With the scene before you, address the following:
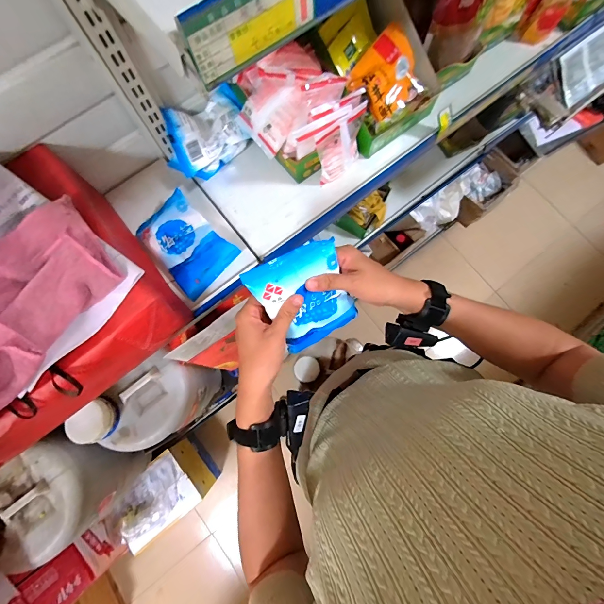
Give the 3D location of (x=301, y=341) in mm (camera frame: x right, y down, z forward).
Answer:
(-1, 54, 420)

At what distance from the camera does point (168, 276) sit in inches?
21.28

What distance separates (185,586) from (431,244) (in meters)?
1.992

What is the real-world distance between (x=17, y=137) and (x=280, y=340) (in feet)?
1.600

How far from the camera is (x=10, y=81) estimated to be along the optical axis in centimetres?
40.2

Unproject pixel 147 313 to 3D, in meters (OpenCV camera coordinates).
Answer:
(-0.202, 0.016, 0.397)

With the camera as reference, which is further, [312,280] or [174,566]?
[174,566]

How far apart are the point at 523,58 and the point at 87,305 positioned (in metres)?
0.962

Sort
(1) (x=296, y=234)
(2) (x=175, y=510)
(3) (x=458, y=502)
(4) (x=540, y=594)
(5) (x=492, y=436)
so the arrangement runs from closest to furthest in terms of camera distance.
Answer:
(4) (x=540, y=594) → (3) (x=458, y=502) → (5) (x=492, y=436) → (1) (x=296, y=234) → (2) (x=175, y=510)

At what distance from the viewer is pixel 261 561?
0.361 m

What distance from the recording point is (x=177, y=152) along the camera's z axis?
534mm

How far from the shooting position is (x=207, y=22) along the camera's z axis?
0.578ft

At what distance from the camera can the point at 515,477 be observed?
21.4cm

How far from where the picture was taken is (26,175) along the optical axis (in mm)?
419

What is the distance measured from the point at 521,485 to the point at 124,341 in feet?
1.408

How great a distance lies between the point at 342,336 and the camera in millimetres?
1511

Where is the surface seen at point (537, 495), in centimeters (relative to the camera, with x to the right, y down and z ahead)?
(15.4, 12.7, 19.9)

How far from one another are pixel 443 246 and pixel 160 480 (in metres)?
1.661

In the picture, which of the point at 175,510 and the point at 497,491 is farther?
the point at 175,510

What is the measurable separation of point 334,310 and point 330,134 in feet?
0.937

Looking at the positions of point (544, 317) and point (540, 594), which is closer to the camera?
point (540, 594)

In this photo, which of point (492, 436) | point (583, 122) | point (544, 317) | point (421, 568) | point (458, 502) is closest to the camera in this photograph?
point (421, 568)

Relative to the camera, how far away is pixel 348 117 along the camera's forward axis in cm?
46.4
